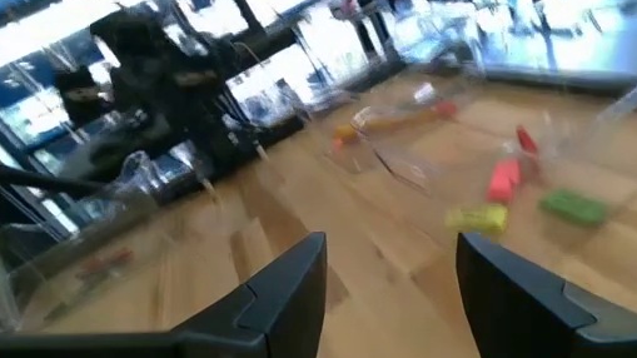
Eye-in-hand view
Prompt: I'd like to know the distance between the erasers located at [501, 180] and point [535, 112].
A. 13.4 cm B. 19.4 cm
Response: A

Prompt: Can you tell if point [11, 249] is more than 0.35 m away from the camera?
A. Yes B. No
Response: A

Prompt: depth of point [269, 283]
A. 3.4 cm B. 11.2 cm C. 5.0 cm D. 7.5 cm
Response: D

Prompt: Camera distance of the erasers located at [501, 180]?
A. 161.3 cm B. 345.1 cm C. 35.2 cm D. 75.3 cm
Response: C

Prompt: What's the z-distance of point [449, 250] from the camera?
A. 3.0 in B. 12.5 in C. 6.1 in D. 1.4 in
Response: B

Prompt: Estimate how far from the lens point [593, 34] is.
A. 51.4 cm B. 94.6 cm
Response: A

